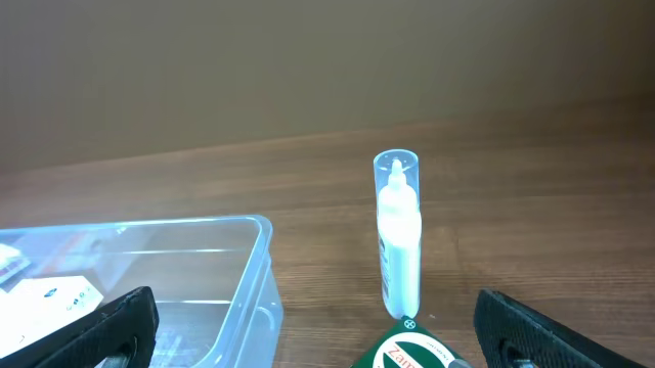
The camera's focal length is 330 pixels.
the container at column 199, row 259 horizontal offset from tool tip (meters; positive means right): -0.114
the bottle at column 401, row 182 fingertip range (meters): 0.129
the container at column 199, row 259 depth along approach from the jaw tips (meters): 0.170
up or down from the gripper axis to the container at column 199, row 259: down
